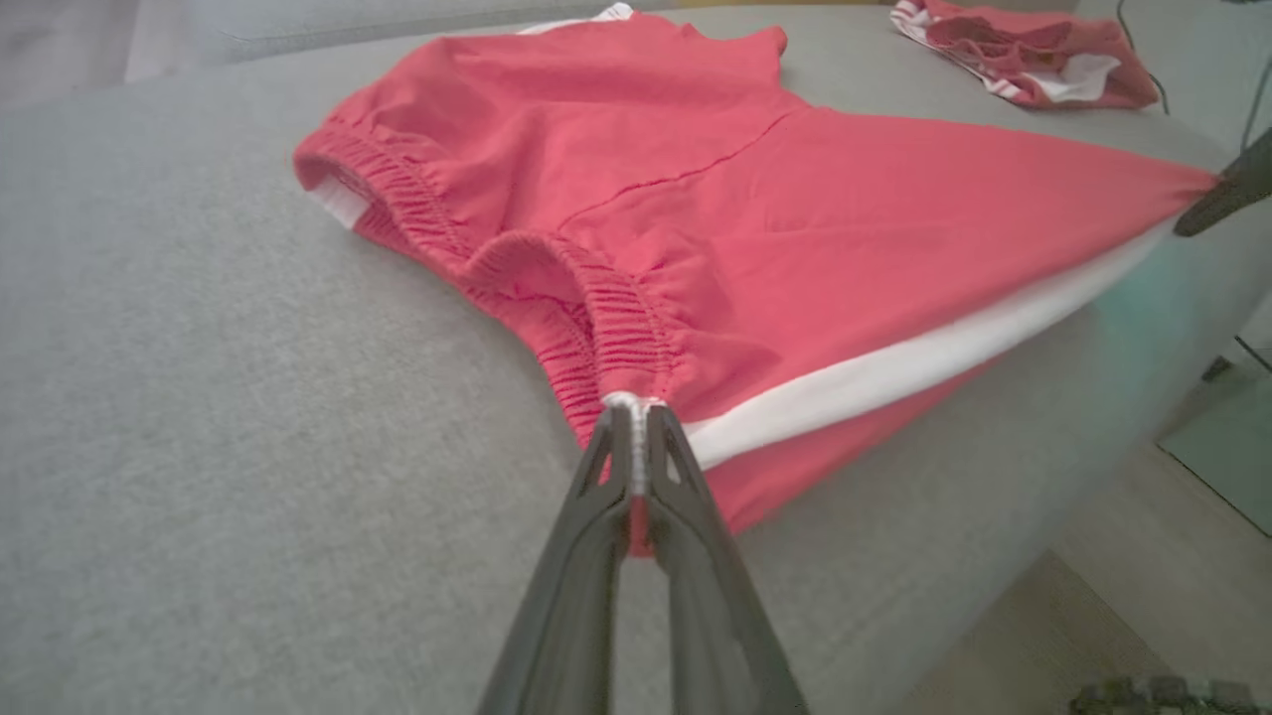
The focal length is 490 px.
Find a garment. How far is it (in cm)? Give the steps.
Position in the image: (717, 236)
Edge pixels: (316, 131), (989, 357)
Size in the image = √((989 - 316)² + (357 - 131)²) = 710 px
True size ≈ 25.5 cm
Distance from the camera = focal length · true size / size in the image = 490 · 25.5 / 710 = 17.6 cm
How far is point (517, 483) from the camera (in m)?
0.148
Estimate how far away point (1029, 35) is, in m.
0.353
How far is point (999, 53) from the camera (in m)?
0.374
